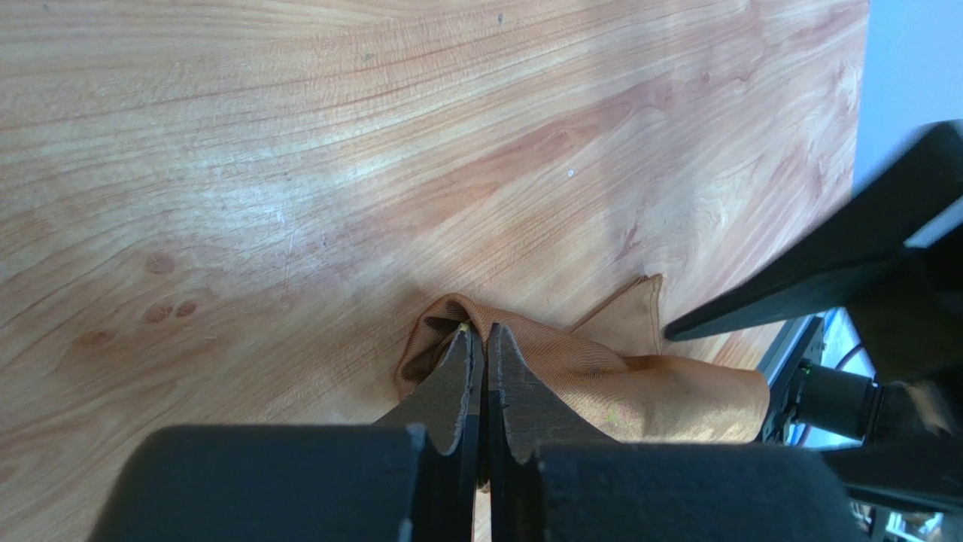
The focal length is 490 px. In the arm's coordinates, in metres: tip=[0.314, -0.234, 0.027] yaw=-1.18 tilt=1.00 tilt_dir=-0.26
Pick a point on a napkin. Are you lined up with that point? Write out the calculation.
Napkin: pixel (645, 390)
Where the gripper would land, going straight down: (448, 326)
Gap right in the image ≈ 0.090 m
Gap up in the image ≈ -0.038 m
Image right, in the arm's axes = (cos(yaw), sin(yaw)) = (cos(-1.18), sin(-1.18)) = (0.381, -0.925)
Image up, in the arm's axes = (-sin(yaw), cos(yaw)) = (0.925, 0.381)
Move = gap right × image right + gap up × image up = 0.090 × (0.381, -0.925) + (-0.038) × (0.925, 0.381) = (-0.001, -0.098) m
Goal = tip + move = (0.314, -0.234) + (-0.001, -0.098) = (0.313, -0.332) m
Distance to move = √((-0.001)² + (-0.098)²) = 0.098 m
Lined up (within 0.02 m)? 0.098 ≥ 0.02, so no
